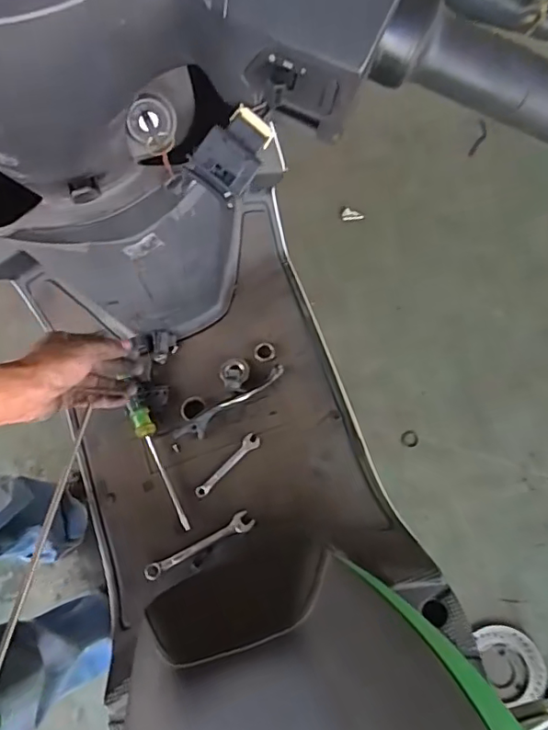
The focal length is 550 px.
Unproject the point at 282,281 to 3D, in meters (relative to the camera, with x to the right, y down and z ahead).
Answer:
(0.015, -0.141, 0.933)

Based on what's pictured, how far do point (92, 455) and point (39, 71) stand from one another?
669 millimetres

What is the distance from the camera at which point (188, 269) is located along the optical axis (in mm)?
791

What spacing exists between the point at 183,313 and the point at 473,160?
36.48 inches

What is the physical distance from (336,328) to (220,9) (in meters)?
1.14

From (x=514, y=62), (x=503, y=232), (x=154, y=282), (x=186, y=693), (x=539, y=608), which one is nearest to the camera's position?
(x=514, y=62)

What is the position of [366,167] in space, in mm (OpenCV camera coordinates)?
(223, -475, 1328)

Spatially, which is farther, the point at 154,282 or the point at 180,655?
the point at 154,282

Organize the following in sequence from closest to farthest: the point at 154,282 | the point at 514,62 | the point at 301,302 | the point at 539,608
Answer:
1. the point at 514,62
2. the point at 154,282
3. the point at 301,302
4. the point at 539,608

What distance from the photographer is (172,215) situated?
0.70m

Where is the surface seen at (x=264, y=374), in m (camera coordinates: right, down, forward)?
(-0.015, 0.015, 0.859)

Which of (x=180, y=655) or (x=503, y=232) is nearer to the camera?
(x=180, y=655)

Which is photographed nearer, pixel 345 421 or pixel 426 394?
pixel 345 421

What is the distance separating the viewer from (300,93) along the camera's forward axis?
0.26 m

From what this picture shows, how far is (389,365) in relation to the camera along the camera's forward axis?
133.2 centimetres

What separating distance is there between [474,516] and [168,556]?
70.9cm

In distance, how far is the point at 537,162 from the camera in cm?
135.3

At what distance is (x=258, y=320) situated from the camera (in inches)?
35.69

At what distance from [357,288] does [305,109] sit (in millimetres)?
1133

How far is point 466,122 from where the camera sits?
53.77 inches

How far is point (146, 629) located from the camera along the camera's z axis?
1.526 ft

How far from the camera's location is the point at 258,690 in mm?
398

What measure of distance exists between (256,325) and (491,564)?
2.546 ft
